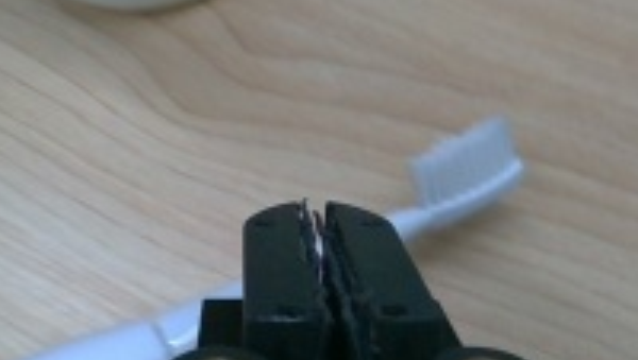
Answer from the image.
Checking the point at (604, 90) against the point at (27, 316), the one with less depth is the point at (27, 316).
Checking the point at (275, 234) against the point at (20, 4), the one with less depth is the point at (275, 234).
Checking the point at (626, 329) against the point at (556, 135), the one with less depth is the point at (626, 329).
The estimated depth of the point at (630, 100) from the camera is 18 cm.
The distance of the point at (275, 234) from the point at (27, 316) is about 8 cm.
